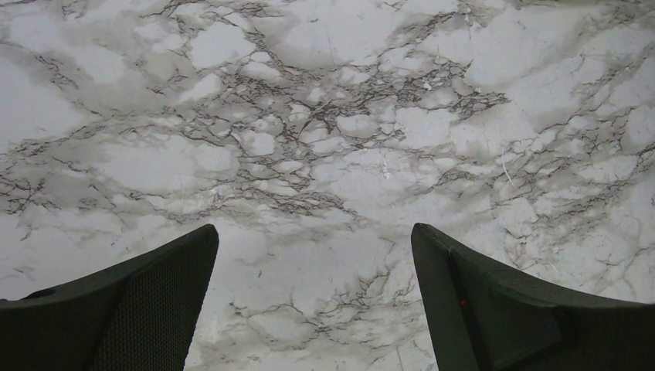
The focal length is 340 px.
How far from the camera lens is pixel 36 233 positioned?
0.275m

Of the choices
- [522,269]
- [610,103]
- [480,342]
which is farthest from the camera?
[610,103]

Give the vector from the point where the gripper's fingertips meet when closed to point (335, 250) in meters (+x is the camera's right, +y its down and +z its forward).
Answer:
(0.012, 0.038, 0.162)

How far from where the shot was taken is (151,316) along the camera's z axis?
9.3 cm

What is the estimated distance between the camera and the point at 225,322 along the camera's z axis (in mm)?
294

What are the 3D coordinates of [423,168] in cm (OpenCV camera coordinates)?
(9.1, -2.0, 32.8)

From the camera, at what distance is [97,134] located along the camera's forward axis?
0.937ft

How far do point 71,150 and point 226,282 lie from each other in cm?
17.3

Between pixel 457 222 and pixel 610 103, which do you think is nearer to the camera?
pixel 457 222

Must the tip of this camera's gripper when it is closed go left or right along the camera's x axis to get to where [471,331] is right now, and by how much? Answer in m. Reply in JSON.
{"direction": "right", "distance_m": 0.045}

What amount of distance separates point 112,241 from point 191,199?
7.4 cm

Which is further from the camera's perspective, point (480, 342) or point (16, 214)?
point (16, 214)

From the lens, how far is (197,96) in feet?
0.982

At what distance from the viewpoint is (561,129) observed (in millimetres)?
353

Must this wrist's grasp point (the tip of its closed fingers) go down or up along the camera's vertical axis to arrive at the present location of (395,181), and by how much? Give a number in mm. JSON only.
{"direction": "up", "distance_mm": 27}

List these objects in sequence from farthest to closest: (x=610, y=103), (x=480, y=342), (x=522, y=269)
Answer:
1. (x=610, y=103)
2. (x=522, y=269)
3. (x=480, y=342)

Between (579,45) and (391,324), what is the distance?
0.360 m

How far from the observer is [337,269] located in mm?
311

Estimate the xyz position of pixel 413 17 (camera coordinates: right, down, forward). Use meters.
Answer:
(0.083, -0.173, 0.334)

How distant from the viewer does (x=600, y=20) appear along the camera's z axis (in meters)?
0.367

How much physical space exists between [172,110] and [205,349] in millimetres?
212

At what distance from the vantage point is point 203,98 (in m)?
0.300

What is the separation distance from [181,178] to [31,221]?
12.4 centimetres

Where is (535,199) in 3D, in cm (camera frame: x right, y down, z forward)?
(21.3, 1.0, 34.5)

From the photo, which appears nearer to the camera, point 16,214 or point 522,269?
point 16,214

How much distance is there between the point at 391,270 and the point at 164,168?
0.226m

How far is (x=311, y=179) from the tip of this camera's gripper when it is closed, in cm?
16.5
